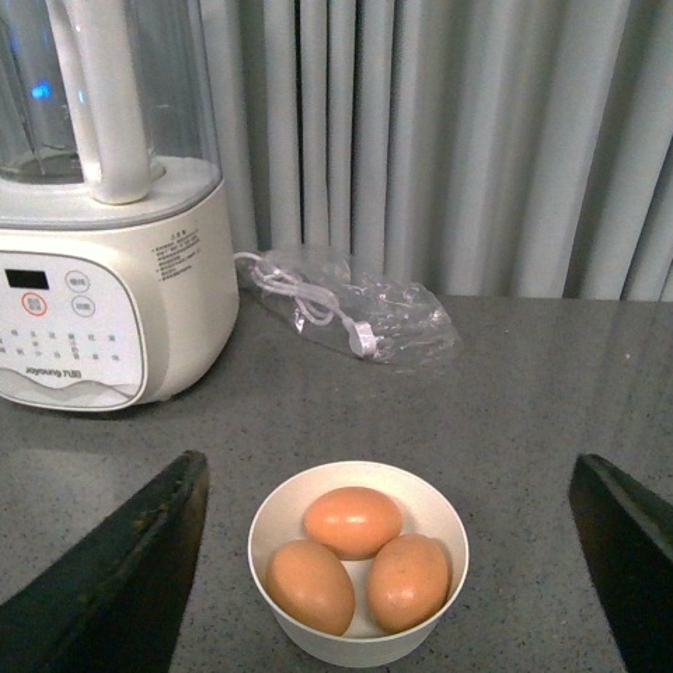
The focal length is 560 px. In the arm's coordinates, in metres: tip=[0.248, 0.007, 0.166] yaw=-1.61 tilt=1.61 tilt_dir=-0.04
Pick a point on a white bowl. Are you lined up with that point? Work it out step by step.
White bowl: at (366, 645)
Where the gripper would land, going straight down: below the image
Offset right in the image ≈ 0.003 m
Offset up in the image ≈ 0.084 m
Image right, in the arm's axes = (cos(yaw), sin(yaw)) = (cos(-1.61), sin(-1.61)) = (-0.039, -0.999)
Image up, in the arm's axes = (-sin(yaw), cos(yaw)) = (0.999, -0.039)
Move = offset right × image right + offset up × image up = 0.003 × (-0.039, -0.999) + 0.084 × (0.999, -0.039) = (0.084, -0.006) m
New position = tip + move = (0.248, 0.007) + (0.084, -0.006) = (0.332, 0.001) m
Length of the move = √(0.084² + (-0.006)²) = 0.084 m
Lined up (within 0.02 m)? 0.084 ≥ 0.02, so no
